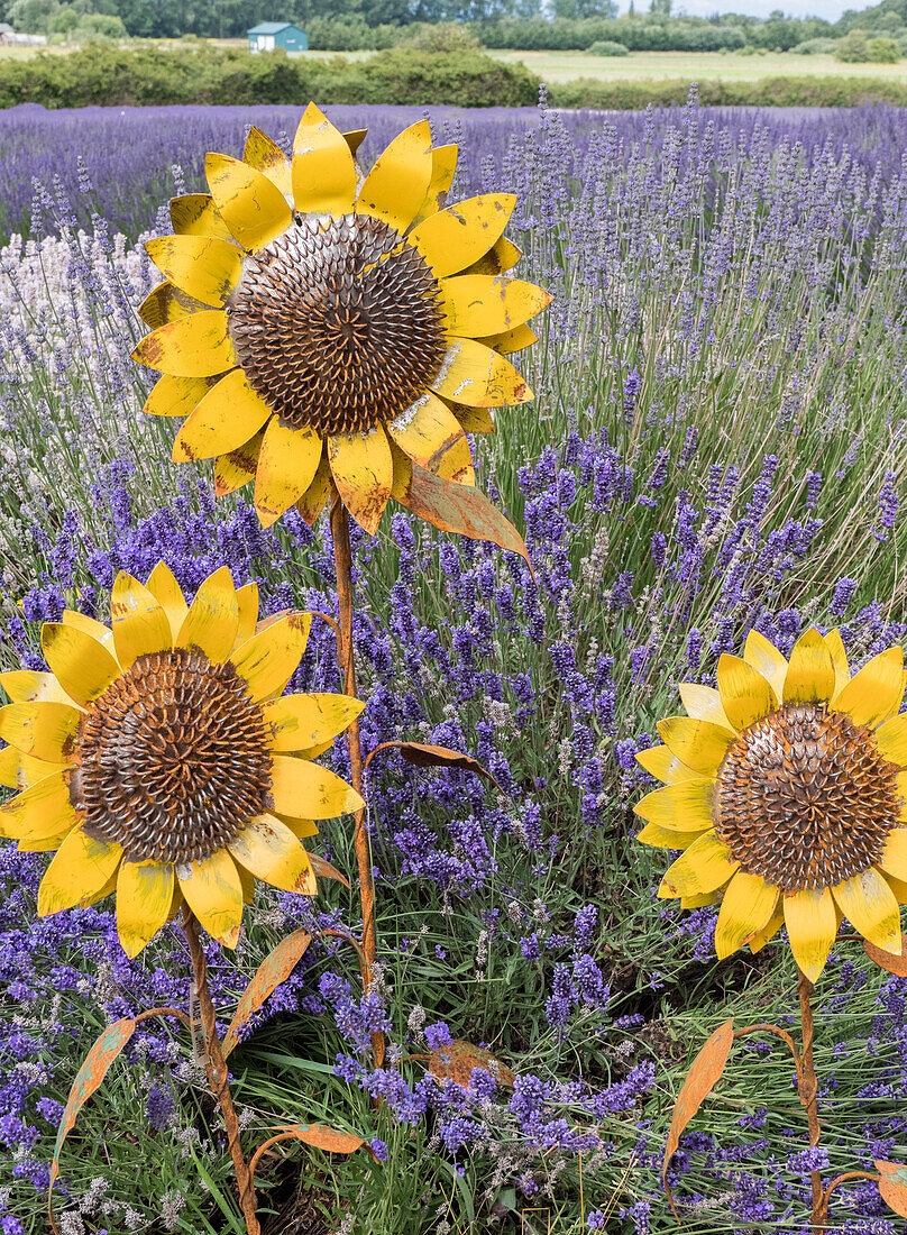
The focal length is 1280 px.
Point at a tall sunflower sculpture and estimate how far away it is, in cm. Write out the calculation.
Location: (340, 348)
Edges: (311, 103), (377, 1060)
Apparent size = √((377 - 311)² + (1060 - 103)²) = 959 px
Actual size ≈ 69.5 cm
Depth = focal length · actual size / apparent size = 1280 · 69.5 / 959 = 92.8 cm
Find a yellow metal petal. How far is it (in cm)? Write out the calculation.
Location: (321, 167)
Edges: (311, 102), (328, 213)
Apparent size = √((328 - 311)² + (213 - 102)²) = 112 px
Actual size ≈ 8.1 cm
Depth = focal length · actual size / apparent size = 1280 · 8.1 / 112 = 92.6 cm
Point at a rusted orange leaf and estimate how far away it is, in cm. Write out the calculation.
Location: (696, 1089)
Edges: (671, 1208), (729, 1021)
Apparent size = √((729 - 671)² + (1208 - 1021)²) = 196 px
Actual size ≈ 14.6 cm
Depth = focal length · actual size / apparent size = 1280 · 14.6 / 196 = 95.3 cm
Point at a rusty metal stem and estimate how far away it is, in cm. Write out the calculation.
Location: (356, 740)
Edges: (336, 493), (381, 1066)
Apparent size = √((381 - 336)² + (1066 - 493)²) = 575 px
Actual size ≈ 46.4 cm
Depth = focal length · actual size / apparent size = 1280 · 46.4 / 575 = 103.3 cm
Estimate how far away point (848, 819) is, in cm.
96.1
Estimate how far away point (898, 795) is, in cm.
97.1
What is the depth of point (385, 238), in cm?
93.6
